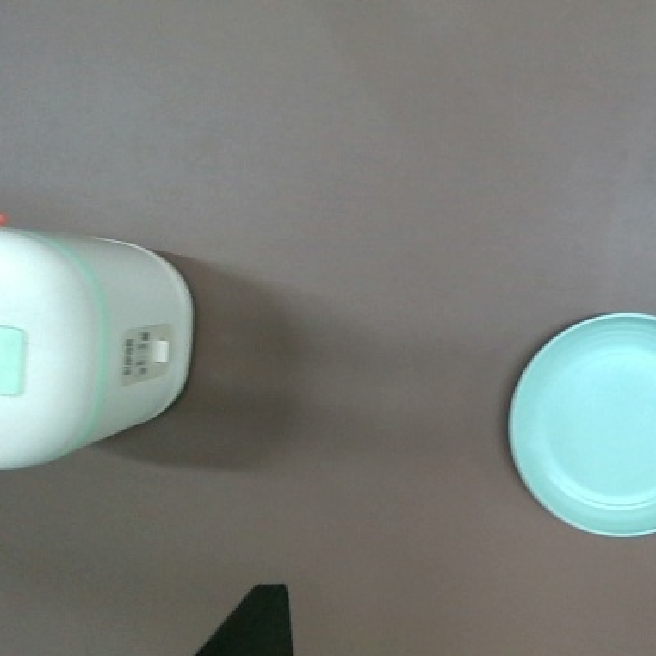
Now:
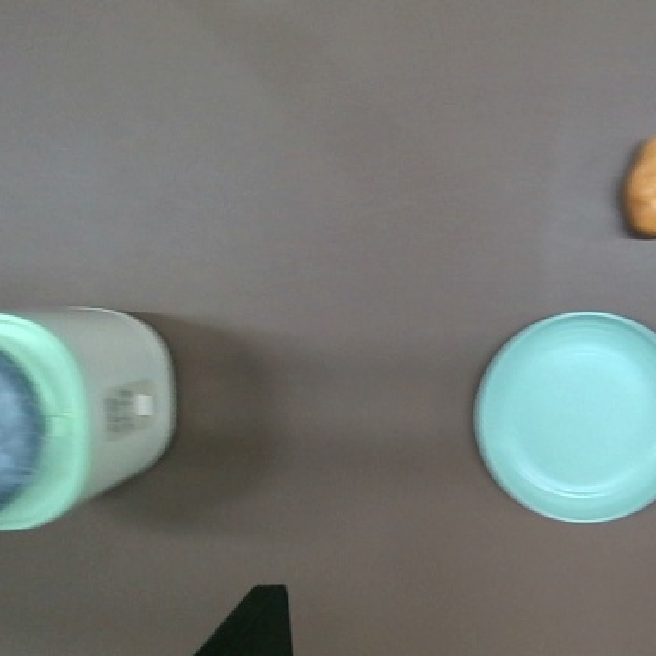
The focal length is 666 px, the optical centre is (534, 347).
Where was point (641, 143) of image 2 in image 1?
out of view
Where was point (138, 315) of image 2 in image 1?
[165, 256]
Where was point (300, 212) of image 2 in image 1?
[351, 169]
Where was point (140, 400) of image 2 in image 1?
[157, 345]
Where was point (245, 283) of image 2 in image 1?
[283, 236]
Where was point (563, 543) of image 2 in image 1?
[581, 553]
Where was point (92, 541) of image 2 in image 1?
[85, 486]
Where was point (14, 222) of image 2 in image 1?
[46, 140]
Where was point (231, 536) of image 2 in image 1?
[233, 500]
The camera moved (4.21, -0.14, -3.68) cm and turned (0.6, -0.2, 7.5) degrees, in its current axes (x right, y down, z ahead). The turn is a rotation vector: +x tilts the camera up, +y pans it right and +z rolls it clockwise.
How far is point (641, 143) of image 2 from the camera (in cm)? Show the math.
Same point in image 1: out of view, so can't triangulate
Depth by eye ~ 61.3 cm
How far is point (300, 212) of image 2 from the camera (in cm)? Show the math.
Same point in image 1: (351, 169)
Lens distortion: small
With the camera's turn undone = (351, 169) rotated by (-0.6, 0.2, -7.5) degrees = (333, 202)
Disparity in x = 333 - 300 = 33 px
Pixels from centre = 333 - 534 = -201 px
Depth = (focal length * move right - pixels from centre * move ahead) / disparity = (666 * 4.21 - (-201) * (-3.68)) / 33 = (2803.86 - 739.68) / 33 = 2064.18 / 33 = 62.6 cm
